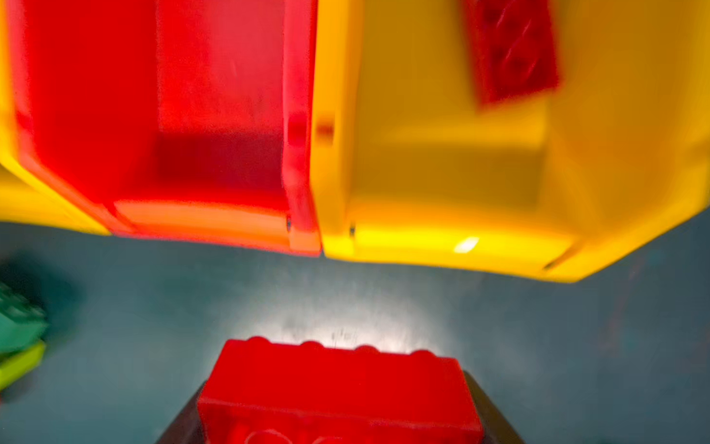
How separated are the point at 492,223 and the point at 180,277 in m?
0.19

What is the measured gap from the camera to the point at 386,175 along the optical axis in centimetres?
18.1

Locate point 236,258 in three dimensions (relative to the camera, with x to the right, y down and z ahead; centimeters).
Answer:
(-7.7, 2.1, 20.2)

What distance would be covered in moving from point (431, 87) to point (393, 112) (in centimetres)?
2.2

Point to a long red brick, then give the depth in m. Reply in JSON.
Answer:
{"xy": [337, 392], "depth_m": 0.074}

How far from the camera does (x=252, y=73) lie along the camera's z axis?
174mm

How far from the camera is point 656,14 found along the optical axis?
0.369 ft

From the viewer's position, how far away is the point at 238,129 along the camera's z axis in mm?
181

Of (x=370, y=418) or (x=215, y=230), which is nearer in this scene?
(x=370, y=418)

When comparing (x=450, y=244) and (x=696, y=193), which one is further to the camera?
(x=450, y=244)

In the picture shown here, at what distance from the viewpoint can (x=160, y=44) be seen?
0.17m

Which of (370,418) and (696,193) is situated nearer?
(370,418)

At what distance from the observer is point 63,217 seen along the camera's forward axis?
155 mm

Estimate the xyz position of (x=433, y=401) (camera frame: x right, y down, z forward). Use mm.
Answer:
(16, 36, 74)

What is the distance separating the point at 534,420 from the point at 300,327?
15.0 centimetres

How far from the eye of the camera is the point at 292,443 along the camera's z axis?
71 mm

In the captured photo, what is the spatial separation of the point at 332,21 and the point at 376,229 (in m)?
0.08

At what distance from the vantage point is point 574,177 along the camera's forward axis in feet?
0.48
